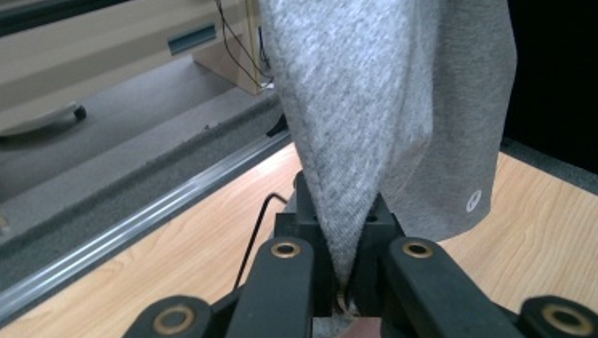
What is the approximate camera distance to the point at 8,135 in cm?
149.9

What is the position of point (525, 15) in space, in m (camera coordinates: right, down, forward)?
(0.687, -0.468, 1.063)

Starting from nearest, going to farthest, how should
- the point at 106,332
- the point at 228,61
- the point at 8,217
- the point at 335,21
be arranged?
the point at 335,21 < the point at 106,332 < the point at 8,217 < the point at 228,61

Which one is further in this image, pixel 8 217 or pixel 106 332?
pixel 8 217

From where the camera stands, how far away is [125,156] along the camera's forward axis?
4.675 ft

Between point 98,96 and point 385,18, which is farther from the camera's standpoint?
point 98,96

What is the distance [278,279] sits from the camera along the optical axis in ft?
0.21

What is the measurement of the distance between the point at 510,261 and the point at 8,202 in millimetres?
1569

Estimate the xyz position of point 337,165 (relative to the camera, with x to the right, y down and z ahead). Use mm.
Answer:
(9, -1, 81)

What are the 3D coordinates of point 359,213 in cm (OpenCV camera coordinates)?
(1.4, 1.1, 8.2)

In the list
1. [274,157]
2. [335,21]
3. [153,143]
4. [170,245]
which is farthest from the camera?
[153,143]

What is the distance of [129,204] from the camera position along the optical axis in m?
1.24

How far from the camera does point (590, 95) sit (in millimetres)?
1064

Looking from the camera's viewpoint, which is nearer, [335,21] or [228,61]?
[335,21]

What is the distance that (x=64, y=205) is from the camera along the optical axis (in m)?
1.25

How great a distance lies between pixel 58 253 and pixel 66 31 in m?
0.70

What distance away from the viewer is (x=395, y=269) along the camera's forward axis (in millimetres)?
69

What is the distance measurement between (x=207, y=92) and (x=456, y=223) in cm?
167.3

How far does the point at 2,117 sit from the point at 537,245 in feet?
4.49

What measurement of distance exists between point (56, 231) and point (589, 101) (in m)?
1.78

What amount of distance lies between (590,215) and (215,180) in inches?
44.00

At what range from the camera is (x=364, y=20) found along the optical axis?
0.08 metres

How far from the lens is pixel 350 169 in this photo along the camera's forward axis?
81mm
